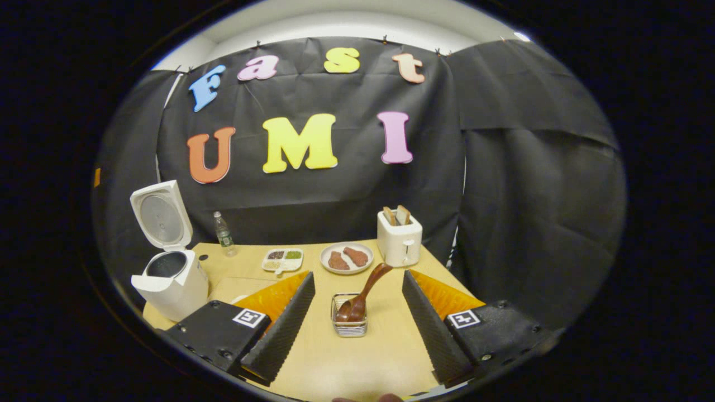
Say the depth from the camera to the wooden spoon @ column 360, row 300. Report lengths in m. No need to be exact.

The camera is separated from the wooden spoon @ column 360, row 300 by 0.33 meters.

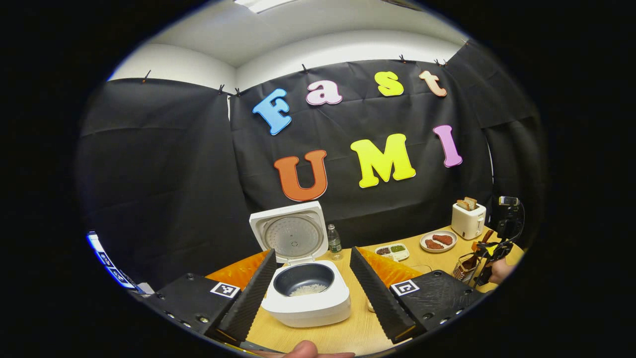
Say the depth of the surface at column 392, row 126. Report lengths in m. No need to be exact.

The camera is separated from the surface at column 392, row 126 by 0.76 meters.

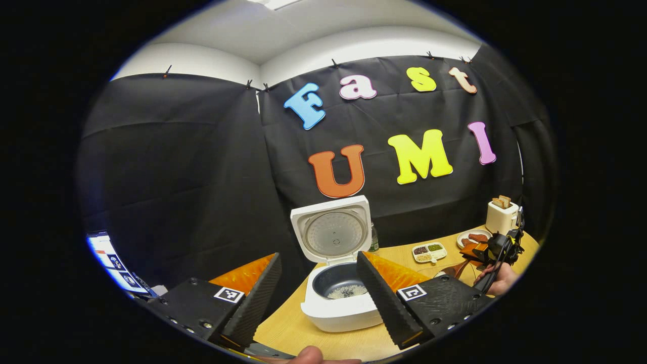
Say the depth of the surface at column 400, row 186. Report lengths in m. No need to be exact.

The camera is separated from the surface at column 400, row 186 by 0.75 meters.

